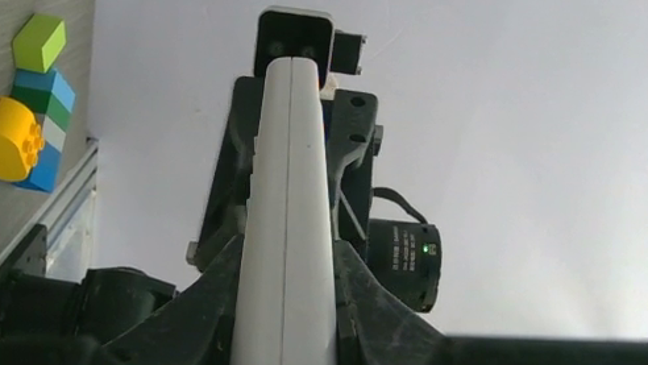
[request] With the camera held level facing north, which way from centre lies the green block at (46, 107), west or east?
[reply] West.
[request] If the image is split into two equal columns numbered 0 and 1 from the left, which holds the lime-green block at (42, 38), column 0 or column 1?
[reply] Column 0.
